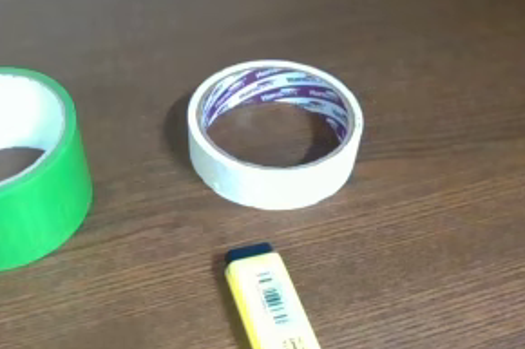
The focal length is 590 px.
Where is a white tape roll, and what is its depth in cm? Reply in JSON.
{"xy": [257, 82], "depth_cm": 33.7}
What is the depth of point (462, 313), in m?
0.253
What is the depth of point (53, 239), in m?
0.272
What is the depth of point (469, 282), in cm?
26.3
